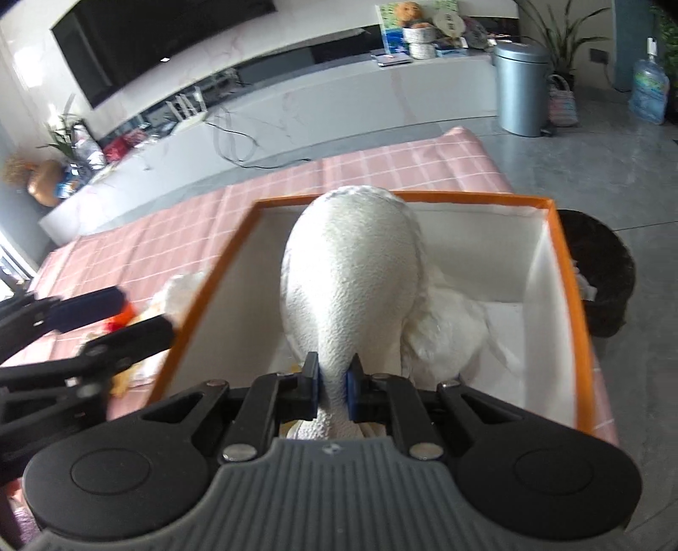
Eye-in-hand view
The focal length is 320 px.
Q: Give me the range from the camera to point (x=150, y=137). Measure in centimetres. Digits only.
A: 151
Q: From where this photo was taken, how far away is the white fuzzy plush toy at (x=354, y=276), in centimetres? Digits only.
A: 12
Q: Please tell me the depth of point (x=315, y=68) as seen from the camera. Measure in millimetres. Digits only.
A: 1349
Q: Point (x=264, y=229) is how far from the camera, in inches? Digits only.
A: 10
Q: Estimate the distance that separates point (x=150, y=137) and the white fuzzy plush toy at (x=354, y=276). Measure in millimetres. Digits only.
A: 1977
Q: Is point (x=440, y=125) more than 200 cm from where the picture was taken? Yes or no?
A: no
